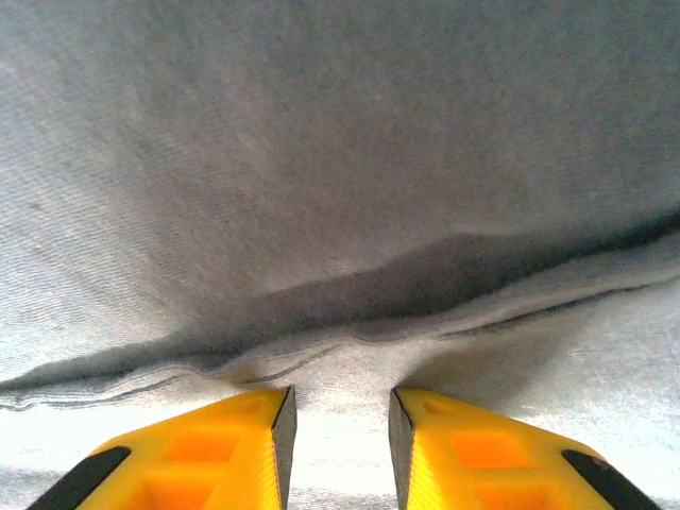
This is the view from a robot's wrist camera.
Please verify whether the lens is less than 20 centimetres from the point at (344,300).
Yes
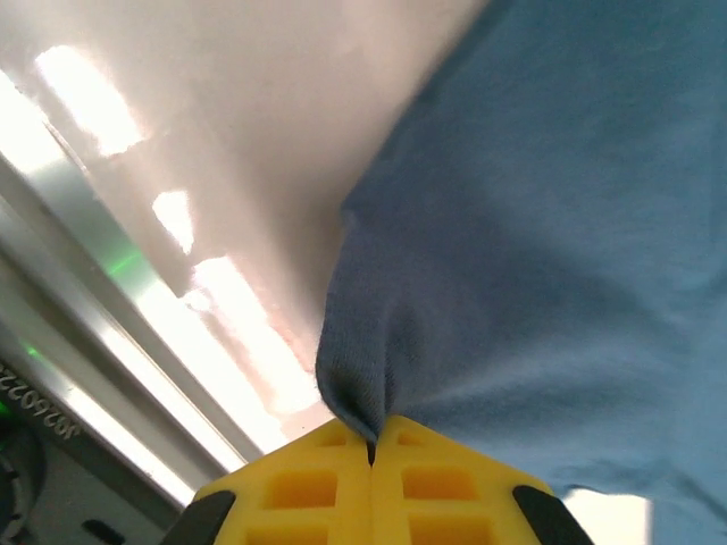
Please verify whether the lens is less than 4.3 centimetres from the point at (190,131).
No
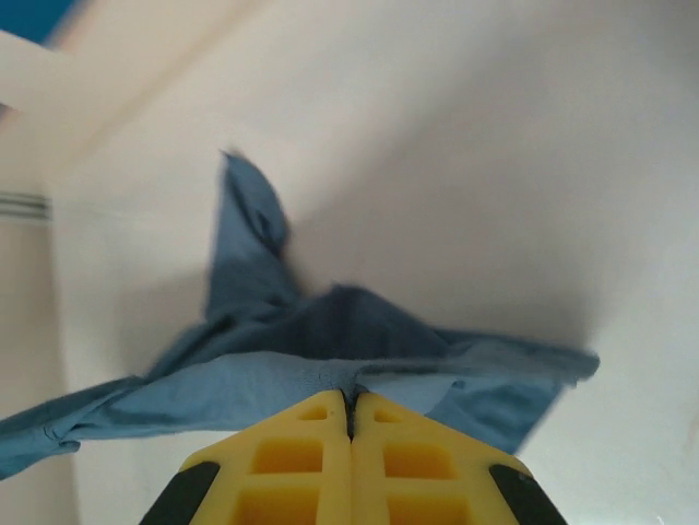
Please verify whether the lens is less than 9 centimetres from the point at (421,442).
Yes
